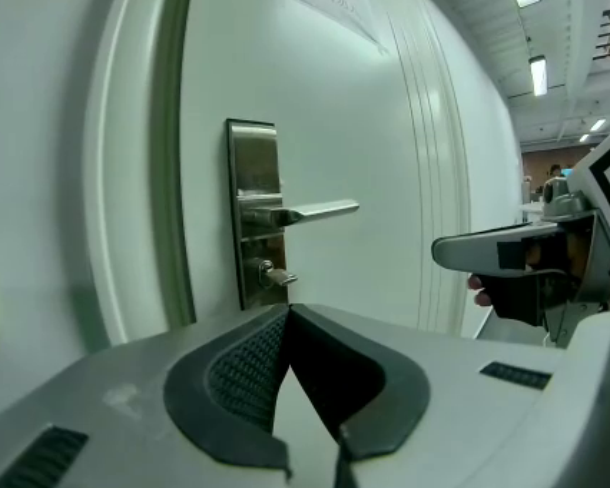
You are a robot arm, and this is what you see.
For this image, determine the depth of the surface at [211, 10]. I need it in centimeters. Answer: 17.6
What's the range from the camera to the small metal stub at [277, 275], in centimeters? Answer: 27.9
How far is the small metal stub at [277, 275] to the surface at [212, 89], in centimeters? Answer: 25.3
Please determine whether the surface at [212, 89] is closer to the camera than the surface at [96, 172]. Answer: No
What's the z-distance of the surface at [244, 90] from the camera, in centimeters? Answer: 23.2
